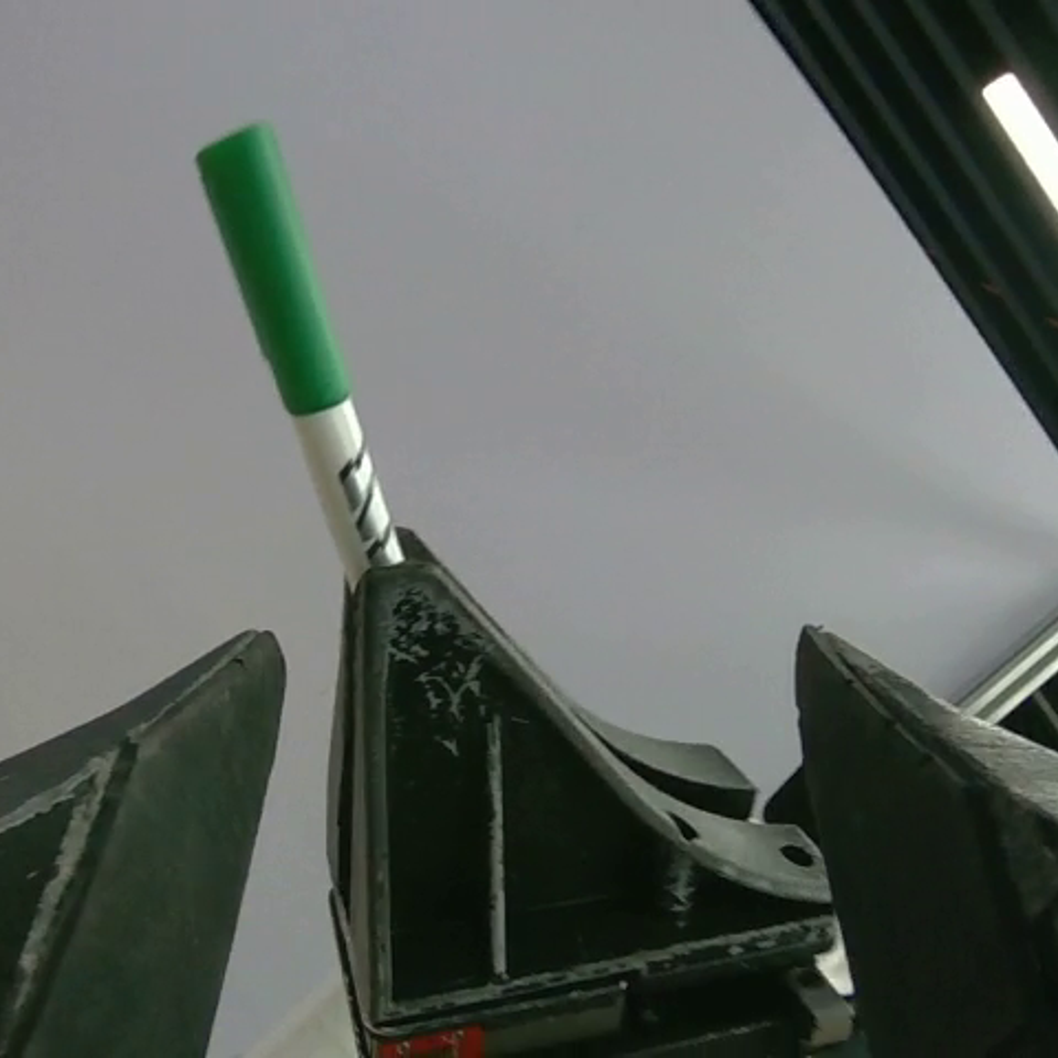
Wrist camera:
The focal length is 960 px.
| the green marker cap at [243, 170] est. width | 1.1 cm. |
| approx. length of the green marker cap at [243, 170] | 4.2 cm. |
